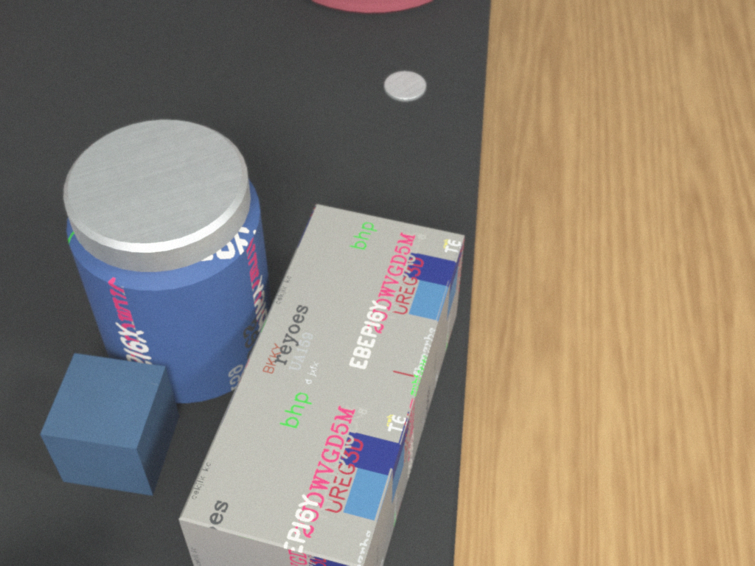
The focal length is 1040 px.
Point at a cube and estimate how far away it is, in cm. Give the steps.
Location: (111, 424)
Opposite edges: (100, 486), (120, 359)
Apparent span = √((120 - 100)² + (486 - 359)²) = 129 px
Actual span ≈ 5.1 cm
Depth = focal length × actual span / apparent span = 1040 × 5.1 / 129 = 41.1 cm
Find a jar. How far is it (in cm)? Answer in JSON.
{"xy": [171, 252], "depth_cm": 36.4}
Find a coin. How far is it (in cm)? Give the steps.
Location: (405, 86)
Opposite edges: (384, 86), (425, 86)
Apparent span = 425 - 384 = 41 px
Actual span ≈ 2.2 cm
Depth = focal length × actual span / apparent span = 1040 × 2.2 / 41 = 55.8 cm
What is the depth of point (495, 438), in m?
1.250
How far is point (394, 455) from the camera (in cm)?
36.2
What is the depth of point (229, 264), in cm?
38.2
